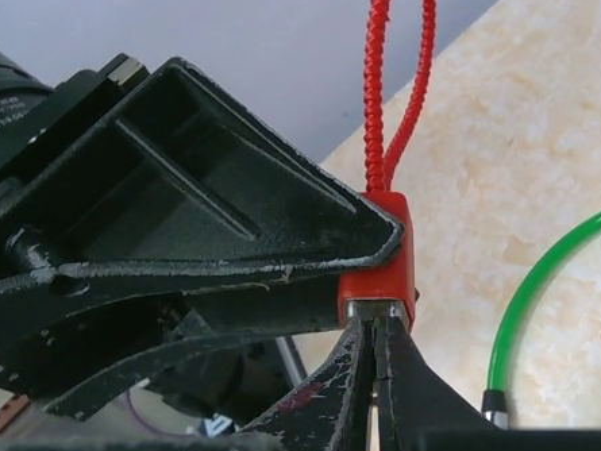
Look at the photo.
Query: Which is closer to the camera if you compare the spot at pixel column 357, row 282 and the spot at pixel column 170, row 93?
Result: the spot at pixel column 357, row 282
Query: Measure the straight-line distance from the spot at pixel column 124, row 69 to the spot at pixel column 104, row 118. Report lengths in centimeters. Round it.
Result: 2 centimetres
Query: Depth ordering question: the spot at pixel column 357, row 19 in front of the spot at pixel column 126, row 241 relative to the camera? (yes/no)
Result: no
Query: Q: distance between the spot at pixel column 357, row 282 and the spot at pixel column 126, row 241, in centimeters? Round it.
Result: 6 centimetres
